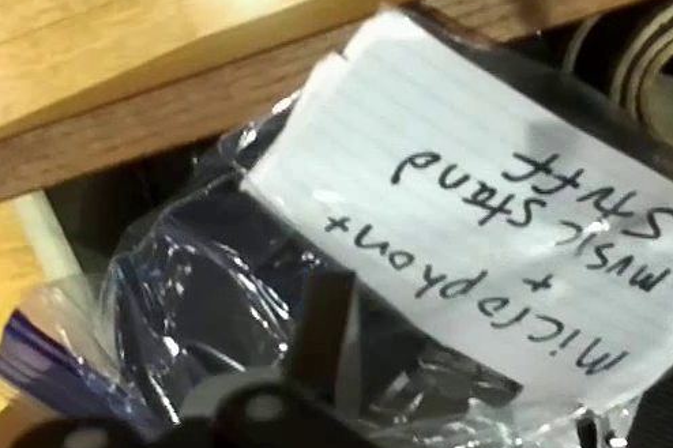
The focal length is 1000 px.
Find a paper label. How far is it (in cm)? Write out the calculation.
Position in the image: (502, 217)
Edges: (419, 331), (599, 98)
Span in pixels = sqrt((599 - 419)**2 + (331 - 98)**2) = 294 px
Real span ~ 7.7 cm
Depth = focal length * real span / span in pixels = 1000 * 7.7 / 294 = 26.2 cm
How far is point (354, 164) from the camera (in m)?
0.237
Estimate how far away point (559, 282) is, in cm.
25.4
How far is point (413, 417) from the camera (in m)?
0.282
